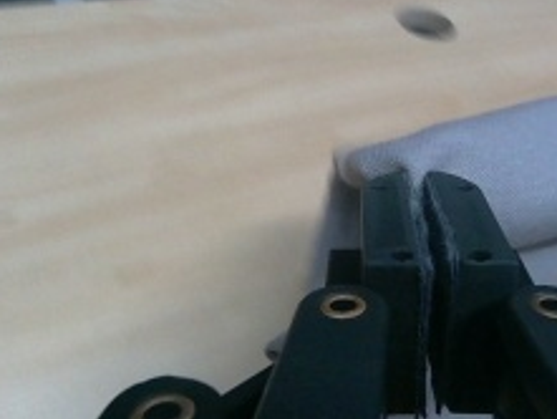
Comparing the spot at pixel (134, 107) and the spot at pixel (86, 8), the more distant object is the spot at pixel (86, 8).
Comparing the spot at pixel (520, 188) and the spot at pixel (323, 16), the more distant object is the spot at pixel (323, 16).
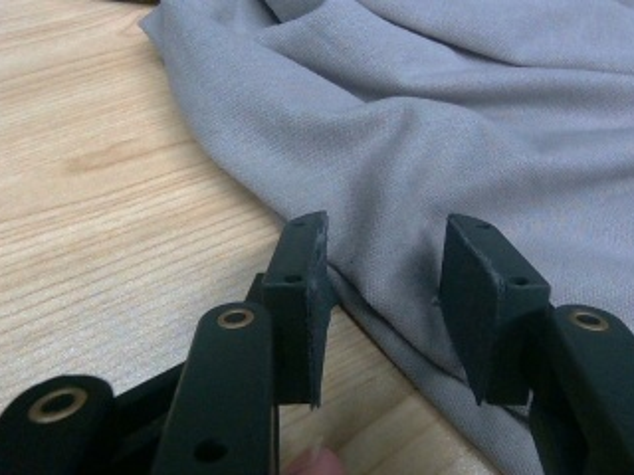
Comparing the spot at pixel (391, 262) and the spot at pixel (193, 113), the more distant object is the spot at pixel (193, 113).
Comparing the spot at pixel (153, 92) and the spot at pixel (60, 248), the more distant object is the spot at pixel (153, 92).
